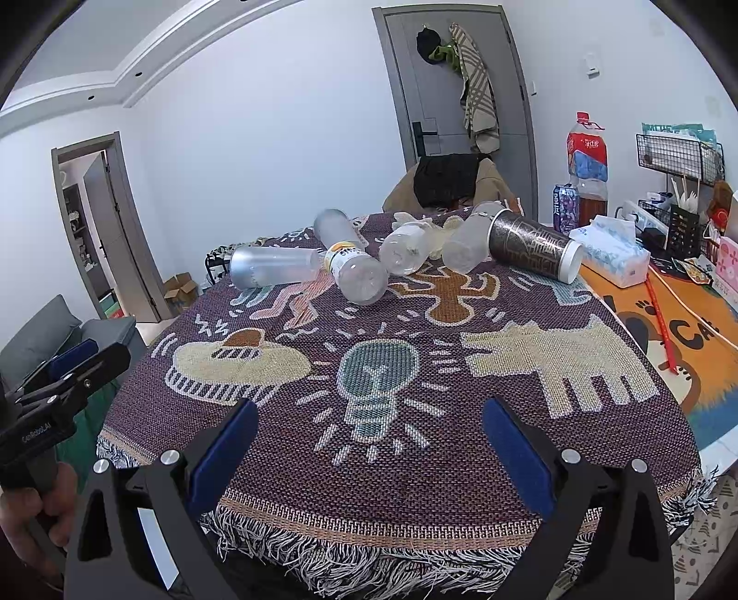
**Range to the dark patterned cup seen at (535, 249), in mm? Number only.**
333

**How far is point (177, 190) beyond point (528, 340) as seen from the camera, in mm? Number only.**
1624

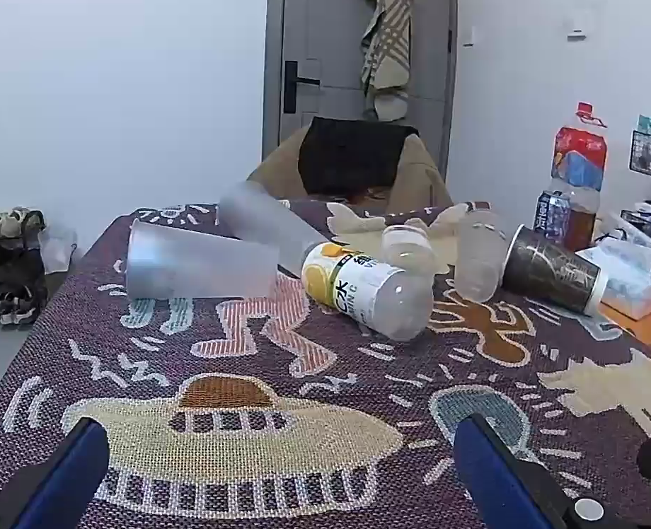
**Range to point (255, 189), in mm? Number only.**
606

